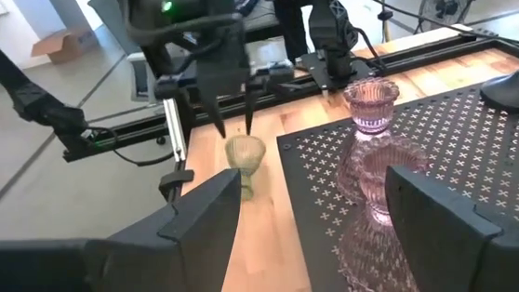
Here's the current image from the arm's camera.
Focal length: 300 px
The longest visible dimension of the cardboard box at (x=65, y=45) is 0.78 meters.
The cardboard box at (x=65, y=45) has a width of 0.48 meters.
